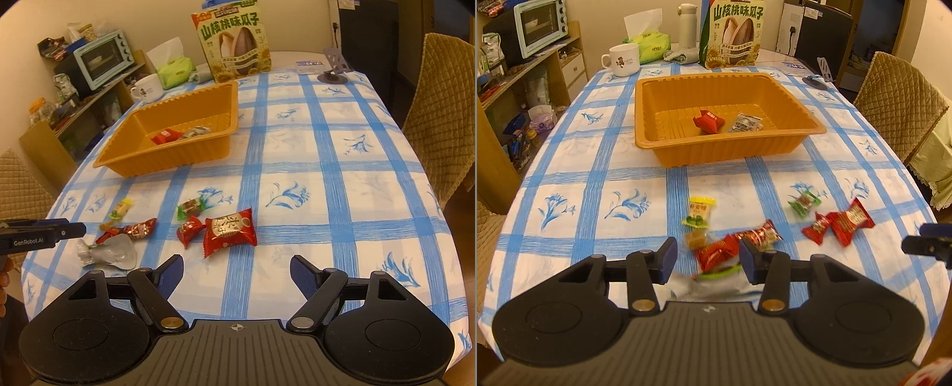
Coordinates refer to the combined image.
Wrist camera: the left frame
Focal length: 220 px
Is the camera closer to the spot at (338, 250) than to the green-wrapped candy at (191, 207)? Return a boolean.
true
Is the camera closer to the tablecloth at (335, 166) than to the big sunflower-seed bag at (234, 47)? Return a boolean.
true
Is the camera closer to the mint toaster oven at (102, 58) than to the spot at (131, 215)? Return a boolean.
false
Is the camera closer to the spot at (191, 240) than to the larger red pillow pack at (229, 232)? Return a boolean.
false
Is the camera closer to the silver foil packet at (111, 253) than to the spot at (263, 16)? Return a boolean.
true
